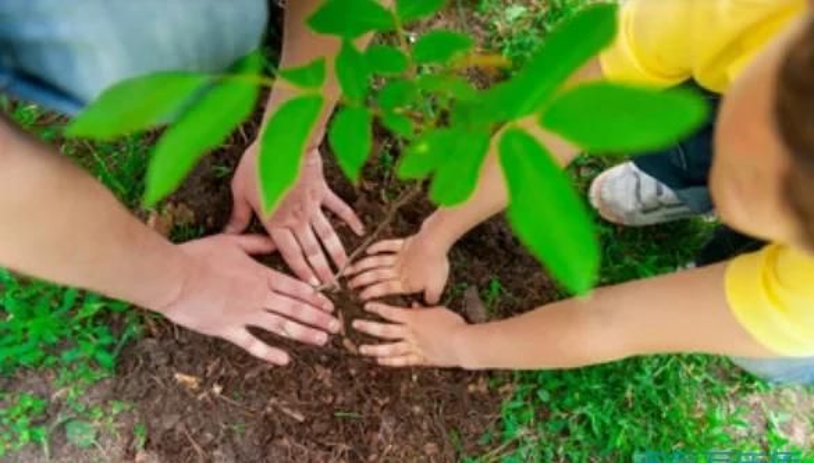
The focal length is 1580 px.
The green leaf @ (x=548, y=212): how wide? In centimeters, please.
I'd estimate 5.4 centimeters.
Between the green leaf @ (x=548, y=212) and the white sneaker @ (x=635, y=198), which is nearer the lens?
Going with the green leaf.
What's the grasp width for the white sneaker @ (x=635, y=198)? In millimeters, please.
Maybe 73 millimeters.
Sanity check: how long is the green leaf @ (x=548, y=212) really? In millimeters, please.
Around 134 millimeters, longest side.
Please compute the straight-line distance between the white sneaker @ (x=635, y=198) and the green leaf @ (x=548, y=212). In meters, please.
Just about 0.893 meters.
